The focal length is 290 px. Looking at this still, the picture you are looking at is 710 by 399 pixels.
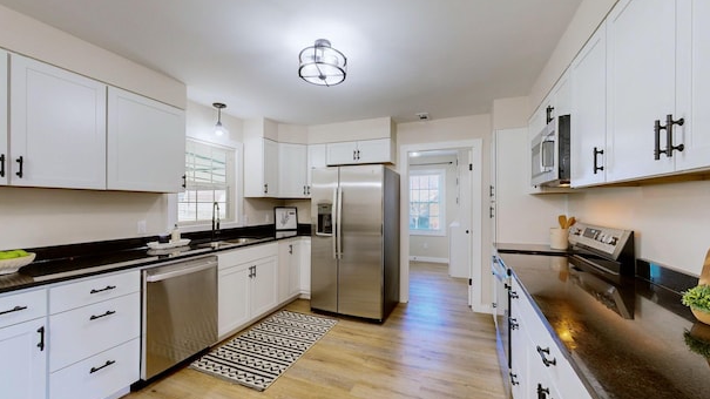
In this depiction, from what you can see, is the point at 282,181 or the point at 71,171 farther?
the point at 282,181

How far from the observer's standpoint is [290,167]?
4112mm

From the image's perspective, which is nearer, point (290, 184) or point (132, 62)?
point (132, 62)

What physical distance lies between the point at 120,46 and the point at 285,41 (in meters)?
1.23

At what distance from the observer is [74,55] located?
201cm

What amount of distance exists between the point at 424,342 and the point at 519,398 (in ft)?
4.20

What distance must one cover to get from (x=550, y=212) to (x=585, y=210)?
1.88 feet

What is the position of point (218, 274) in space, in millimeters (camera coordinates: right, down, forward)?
(-1261, 692, 2675)

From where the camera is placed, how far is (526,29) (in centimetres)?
192

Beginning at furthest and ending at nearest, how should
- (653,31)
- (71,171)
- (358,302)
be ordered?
(358,302) > (71,171) > (653,31)

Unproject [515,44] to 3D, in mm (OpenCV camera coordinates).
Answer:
(1136, -1097, 2087)

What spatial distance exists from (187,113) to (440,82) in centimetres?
263

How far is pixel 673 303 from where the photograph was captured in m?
1.16

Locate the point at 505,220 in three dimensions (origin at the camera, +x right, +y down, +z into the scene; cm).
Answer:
(159, 22, 310)

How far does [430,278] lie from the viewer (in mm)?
5106

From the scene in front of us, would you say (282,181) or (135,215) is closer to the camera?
(135,215)

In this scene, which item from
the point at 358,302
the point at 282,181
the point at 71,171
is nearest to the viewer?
the point at 71,171

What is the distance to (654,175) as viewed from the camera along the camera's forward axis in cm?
102

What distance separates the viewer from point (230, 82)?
8.93ft

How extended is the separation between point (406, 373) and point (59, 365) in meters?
2.25

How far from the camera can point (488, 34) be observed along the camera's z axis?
197 cm

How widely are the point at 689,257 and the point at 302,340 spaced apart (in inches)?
108

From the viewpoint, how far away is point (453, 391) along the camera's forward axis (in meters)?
2.08
